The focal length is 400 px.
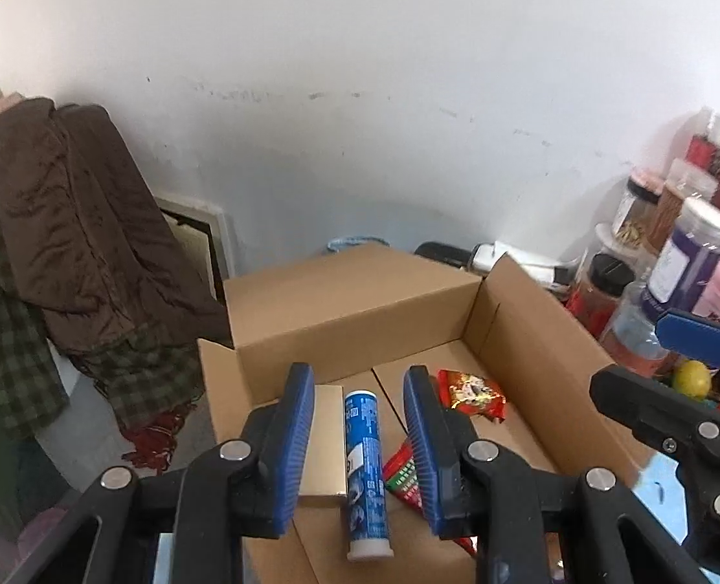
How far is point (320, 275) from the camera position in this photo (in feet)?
1.498

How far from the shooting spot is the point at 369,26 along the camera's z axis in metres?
0.452

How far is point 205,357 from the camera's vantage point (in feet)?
0.815

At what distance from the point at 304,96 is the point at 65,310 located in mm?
521

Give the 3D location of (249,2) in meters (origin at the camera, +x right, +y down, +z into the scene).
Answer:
(-0.175, -0.456, 0.490)

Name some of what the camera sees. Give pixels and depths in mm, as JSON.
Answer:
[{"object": "flat tan carton", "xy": [324, 436], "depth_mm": 292}]

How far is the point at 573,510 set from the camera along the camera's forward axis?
64 millimetres

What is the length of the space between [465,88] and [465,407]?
386 millimetres

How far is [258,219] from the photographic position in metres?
0.768

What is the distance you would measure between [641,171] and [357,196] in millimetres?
432

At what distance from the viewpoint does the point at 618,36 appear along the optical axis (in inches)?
12.56

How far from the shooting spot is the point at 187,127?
70.5 centimetres

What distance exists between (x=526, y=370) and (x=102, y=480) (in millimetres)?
336

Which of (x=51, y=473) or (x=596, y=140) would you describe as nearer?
(x=596, y=140)

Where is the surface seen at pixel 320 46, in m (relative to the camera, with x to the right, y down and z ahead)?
(-0.058, -0.357, 0.500)

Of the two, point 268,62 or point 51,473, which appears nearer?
point 268,62

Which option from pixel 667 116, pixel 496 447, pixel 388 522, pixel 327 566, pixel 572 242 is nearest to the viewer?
pixel 496 447

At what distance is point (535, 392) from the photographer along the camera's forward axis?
324 millimetres
